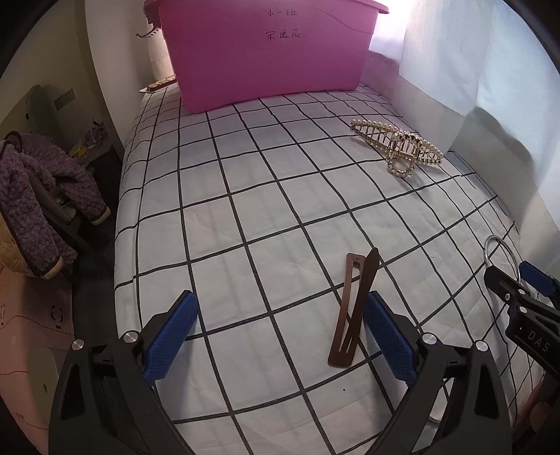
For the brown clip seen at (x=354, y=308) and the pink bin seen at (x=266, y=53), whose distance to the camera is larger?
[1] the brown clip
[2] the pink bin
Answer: 2
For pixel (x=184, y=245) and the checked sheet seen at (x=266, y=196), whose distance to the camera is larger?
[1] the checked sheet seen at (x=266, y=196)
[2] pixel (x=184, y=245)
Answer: 1
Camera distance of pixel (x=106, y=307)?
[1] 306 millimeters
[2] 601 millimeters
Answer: 2
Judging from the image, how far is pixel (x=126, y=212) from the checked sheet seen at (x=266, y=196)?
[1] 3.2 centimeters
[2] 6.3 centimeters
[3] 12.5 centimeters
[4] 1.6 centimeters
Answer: 3
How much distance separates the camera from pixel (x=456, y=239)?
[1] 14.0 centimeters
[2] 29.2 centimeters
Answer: 1
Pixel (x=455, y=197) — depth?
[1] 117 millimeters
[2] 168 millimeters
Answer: 2
